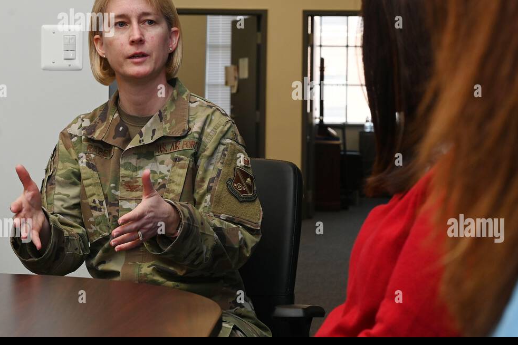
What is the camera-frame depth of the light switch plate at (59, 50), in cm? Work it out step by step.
Edge pixels: (62, 24), (62, 70)
Actual size parallel to the image plane: about 13.7 cm
Apparent size = 70 - 24 = 46 px
Focal length: about 640 px
Distance = focal length * actual size / apparent size = 640 * 13.7 / 46 = 190.6 cm
